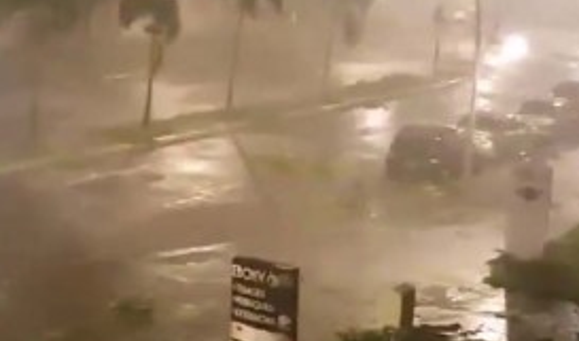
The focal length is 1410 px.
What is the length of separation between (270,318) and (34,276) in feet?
31.0

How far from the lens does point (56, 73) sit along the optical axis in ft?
175

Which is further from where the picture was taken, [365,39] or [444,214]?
[365,39]

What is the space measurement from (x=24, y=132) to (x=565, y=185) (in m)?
14.1

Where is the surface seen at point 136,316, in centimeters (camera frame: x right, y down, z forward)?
(-199, 191, 1838)

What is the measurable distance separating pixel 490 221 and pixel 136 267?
8548mm

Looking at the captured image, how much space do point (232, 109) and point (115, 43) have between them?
585 inches

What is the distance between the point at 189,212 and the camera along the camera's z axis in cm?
2672

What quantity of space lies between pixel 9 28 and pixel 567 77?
29387mm

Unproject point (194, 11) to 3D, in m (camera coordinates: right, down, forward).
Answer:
(-4.38, -7.30, 64.32)

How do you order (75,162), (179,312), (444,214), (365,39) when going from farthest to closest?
(365,39) → (75,162) → (444,214) → (179,312)

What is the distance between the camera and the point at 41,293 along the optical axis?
19833 mm

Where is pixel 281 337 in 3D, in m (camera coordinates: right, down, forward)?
(-0.07, 1.43, 12.11)

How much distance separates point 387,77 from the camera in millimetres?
58615

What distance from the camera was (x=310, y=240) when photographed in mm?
24541

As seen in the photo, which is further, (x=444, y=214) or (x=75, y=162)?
(x=75, y=162)

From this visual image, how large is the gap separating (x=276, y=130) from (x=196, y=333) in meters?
23.5

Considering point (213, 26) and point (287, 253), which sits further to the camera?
point (213, 26)

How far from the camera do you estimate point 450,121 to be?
45.6 metres

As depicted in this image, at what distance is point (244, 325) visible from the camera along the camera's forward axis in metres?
12.4

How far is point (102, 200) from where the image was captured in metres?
28.1

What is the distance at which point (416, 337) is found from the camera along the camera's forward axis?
16603mm

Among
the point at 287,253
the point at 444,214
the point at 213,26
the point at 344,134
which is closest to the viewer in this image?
the point at 287,253
